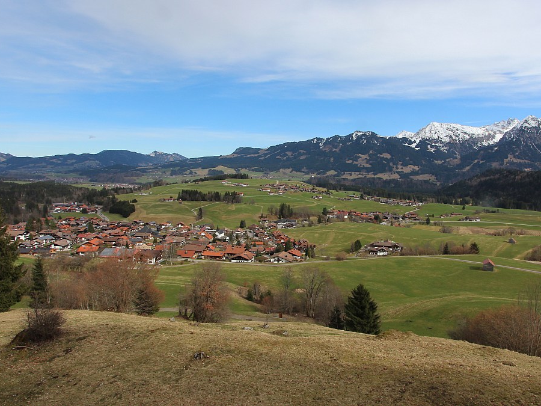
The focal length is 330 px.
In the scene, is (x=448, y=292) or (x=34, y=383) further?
(x=448, y=292)

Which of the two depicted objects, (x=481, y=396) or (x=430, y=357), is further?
(x=430, y=357)

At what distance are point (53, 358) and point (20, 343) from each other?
2.60 meters

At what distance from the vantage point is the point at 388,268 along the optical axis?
75918 mm

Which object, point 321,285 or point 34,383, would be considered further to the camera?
point 321,285

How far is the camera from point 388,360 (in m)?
15.3

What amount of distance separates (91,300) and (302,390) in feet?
112

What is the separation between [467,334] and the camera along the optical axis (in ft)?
105

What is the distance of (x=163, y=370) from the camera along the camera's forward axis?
1472 cm

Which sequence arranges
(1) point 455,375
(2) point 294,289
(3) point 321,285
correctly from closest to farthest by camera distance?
(1) point 455,375 < (3) point 321,285 < (2) point 294,289

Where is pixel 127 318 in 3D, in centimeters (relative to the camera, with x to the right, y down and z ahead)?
(-1011, 834, 2485)

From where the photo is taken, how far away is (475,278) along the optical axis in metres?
64.1

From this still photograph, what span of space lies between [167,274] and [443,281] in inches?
2284

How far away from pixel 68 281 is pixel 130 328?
95.6 feet

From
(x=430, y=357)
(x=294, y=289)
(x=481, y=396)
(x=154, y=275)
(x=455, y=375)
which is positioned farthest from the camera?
(x=294, y=289)

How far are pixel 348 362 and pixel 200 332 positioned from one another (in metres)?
10.1

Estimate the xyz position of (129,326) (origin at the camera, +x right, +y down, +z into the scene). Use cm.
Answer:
(-842, 751, 2096)

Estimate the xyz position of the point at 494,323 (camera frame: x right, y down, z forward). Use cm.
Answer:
(2107, 1137, 2867)

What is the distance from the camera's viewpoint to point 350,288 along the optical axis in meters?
63.8

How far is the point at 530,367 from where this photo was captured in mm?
15202

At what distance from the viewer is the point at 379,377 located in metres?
13.1

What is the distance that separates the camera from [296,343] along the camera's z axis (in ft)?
61.2

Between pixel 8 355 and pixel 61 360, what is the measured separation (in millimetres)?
2627
